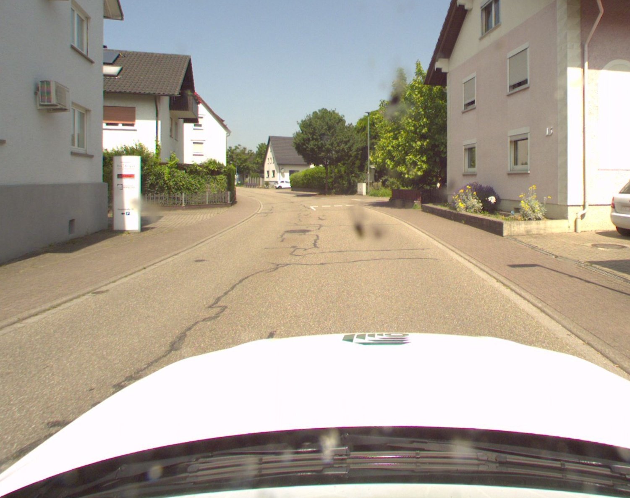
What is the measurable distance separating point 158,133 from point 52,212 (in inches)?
641

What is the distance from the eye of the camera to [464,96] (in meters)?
15.8

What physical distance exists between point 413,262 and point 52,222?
8334mm

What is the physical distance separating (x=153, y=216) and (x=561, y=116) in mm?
17243

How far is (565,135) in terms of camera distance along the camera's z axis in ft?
32.2

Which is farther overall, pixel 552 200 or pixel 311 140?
pixel 311 140

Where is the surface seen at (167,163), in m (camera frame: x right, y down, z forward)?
(-8.02, -4.83, 23.51)

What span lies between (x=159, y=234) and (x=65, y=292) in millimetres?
6801

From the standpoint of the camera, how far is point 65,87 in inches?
425

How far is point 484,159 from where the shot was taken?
14.5 meters

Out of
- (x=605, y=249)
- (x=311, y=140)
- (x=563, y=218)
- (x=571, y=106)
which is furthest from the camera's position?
(x=311, y=140)

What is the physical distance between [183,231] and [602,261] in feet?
38.3

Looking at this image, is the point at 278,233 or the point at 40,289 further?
the point at 278,233

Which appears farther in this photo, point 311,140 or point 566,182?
point 311,140

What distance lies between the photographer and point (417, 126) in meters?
18.5

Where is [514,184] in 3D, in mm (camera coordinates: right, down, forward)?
(6620, -2053, 12508)

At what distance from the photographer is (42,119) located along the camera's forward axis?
31.8 feet

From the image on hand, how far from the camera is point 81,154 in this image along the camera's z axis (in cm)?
1226

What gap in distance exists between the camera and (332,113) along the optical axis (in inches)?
1420

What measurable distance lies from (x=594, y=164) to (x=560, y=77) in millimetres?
2547

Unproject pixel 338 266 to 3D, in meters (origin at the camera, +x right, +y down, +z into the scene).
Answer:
(0.48, 0.29, 7.66)

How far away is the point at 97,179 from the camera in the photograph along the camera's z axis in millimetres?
13438

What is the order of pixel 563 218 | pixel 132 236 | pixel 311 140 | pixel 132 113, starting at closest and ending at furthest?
pixel 563 218
pixel 132 236
pixel 132 113
pixel 311 140
